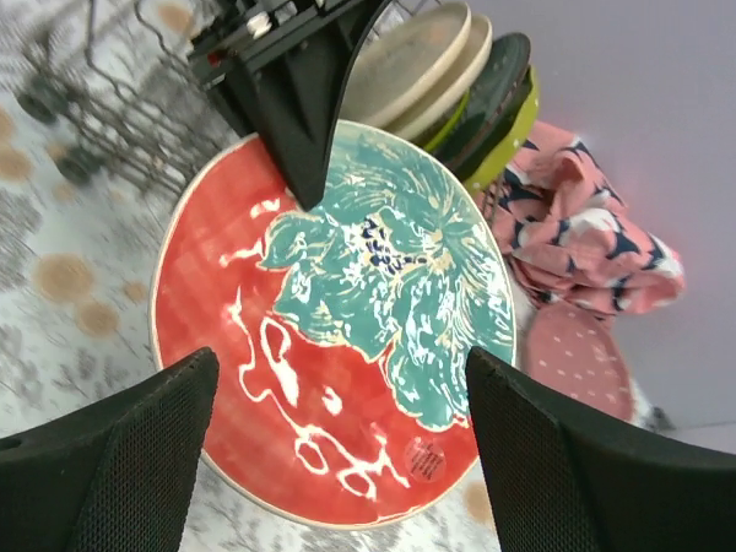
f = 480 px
(1) Is the red-and-teal floral plate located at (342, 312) still farther away than 6 cm along the line the tool tip is pointing?
1. No 2. Yes
Solution: 2
